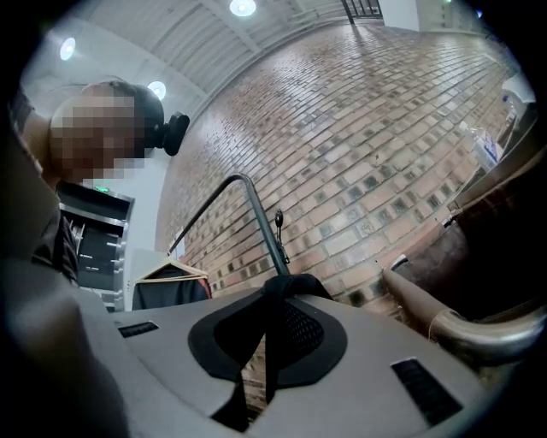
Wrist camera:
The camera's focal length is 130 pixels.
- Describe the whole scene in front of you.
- I'm indoors, looking through a round fisheye view at a tall wall with a white ceiling above it. A person with a pixelated face is on the left, near a hanger with dark clothing on it. A grey surface with black parts and a curved dark bar fills the lower middle, and a shiny metal tube is at the lower right.
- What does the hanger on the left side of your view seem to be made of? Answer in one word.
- Wood
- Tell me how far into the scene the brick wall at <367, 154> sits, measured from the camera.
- ~16.2 inches
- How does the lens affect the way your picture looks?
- It gives a strongly curved fisheye view with dark corners.
